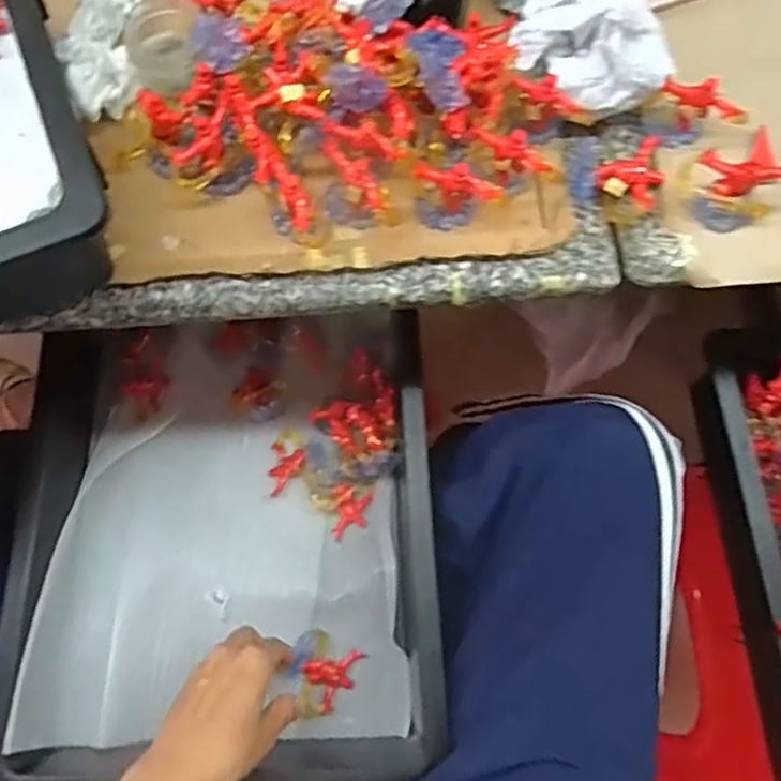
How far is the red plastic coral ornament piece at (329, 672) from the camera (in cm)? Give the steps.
Edge pixels: (352, 649), (317, 716)
Physical size ~ 5.9 cm
Size in the image = sqrt((352 - 317)**2 + (716 - 649)**2) = 76 px
Focal length ~ 710 px
Depth = focal length * physical size / size in the image = 710 * 5.9 / 76 = 55.1 cm
